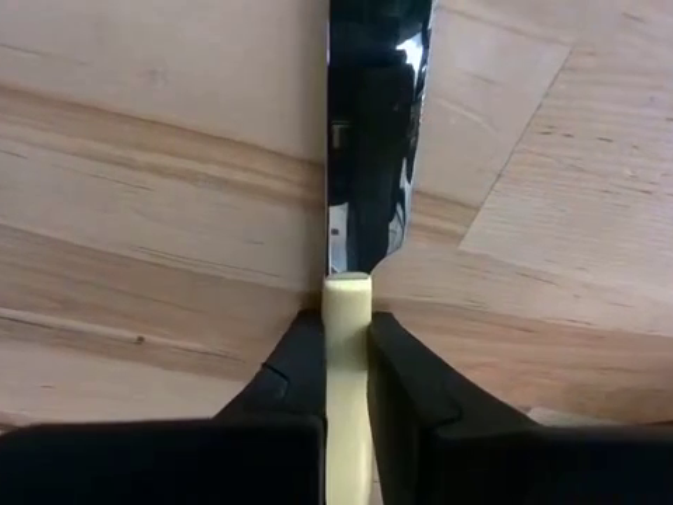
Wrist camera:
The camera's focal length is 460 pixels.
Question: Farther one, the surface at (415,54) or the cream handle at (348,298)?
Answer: The cream handle at (348,298) sits farther back.

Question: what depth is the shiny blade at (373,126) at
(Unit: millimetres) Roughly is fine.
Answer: 73 mm or so.

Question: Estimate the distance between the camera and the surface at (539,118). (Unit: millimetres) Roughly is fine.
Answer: 71 mm or so.

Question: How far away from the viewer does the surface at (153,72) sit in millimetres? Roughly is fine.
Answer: Depth: 66 mm.

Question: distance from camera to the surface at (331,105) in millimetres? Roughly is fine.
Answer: The camera is 72 mm from the surface at (331,105).

